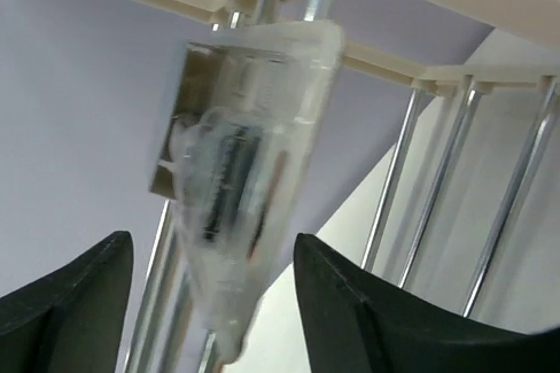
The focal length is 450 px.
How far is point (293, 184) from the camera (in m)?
0.133
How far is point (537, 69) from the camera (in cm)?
24.6
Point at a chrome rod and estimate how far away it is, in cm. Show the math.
Location: (528, 164)
Edges: (486, 280), (555, 84)
Size in pixels = sqrt((555 - 486)^2 + (280 - 84)^2) = 208 px
True size ≈ 12.0 cm
Depth = focal length * true size / size in pixels = 450 * 12.0 / 208 = 26.0 cm
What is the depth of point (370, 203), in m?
0.414
